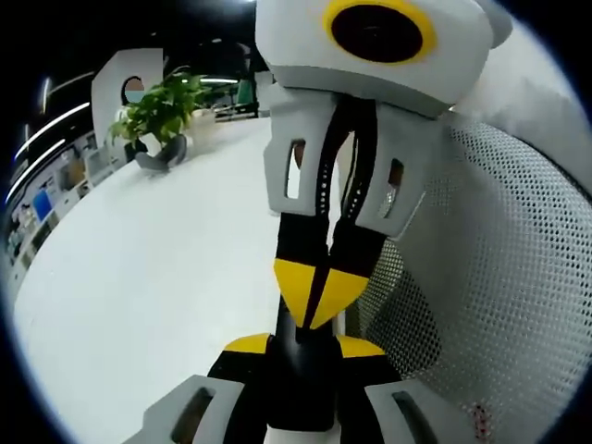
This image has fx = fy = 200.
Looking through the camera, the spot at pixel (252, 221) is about 234mm away.
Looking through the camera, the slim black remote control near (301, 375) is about 93mm away.
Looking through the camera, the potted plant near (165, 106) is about 352mm away.
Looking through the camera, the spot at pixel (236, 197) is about 282mm away.
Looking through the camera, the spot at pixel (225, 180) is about 334mm away.
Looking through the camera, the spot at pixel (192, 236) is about 214mm away.
